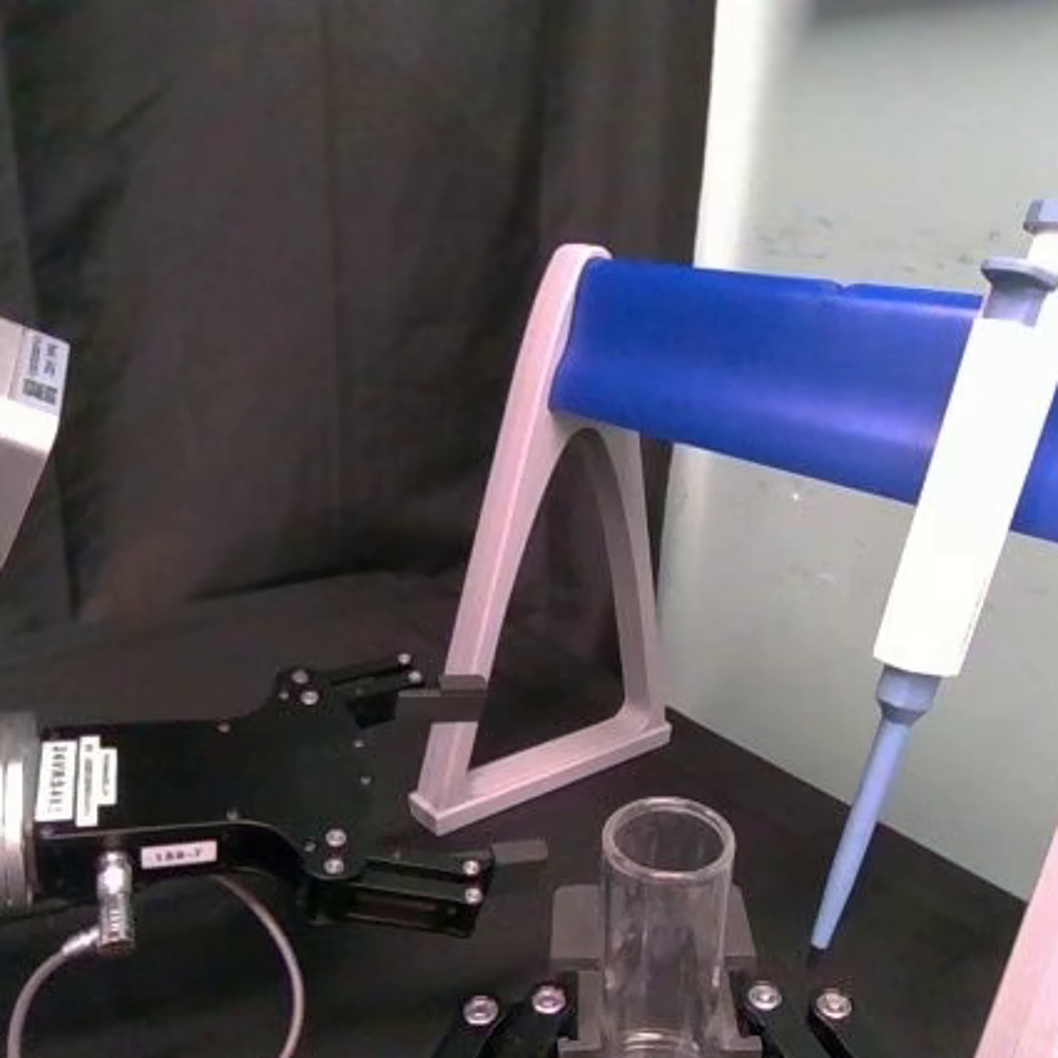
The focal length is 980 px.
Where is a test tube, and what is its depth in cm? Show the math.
Pixel: (665, 845)
Edges: (603, 957), (723, 957)
Size in the image = 723 − 603 = 120 px
Physical size ≈ 1.6 cm
Distance = focal length × physical size ÷ size in the image = 980 × 1.6 ÷ 120 = 13.1 cm
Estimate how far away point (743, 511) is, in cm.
92.3
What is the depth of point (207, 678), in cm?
63.0
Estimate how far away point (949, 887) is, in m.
0.467
